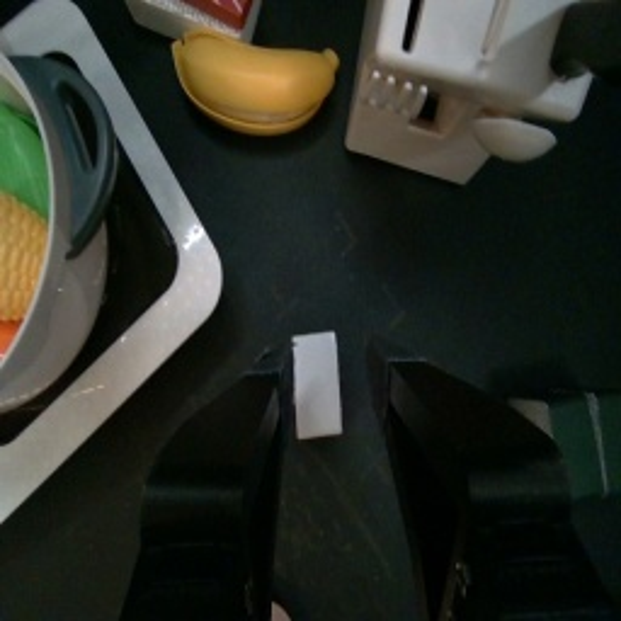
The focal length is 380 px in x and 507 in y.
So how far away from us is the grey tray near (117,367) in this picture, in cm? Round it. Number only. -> 17
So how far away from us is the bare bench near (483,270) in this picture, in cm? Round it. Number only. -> 21
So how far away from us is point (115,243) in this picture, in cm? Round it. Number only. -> 18
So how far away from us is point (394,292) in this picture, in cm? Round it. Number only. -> 21
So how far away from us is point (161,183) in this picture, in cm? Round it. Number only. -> 18
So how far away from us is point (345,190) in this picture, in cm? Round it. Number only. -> 21
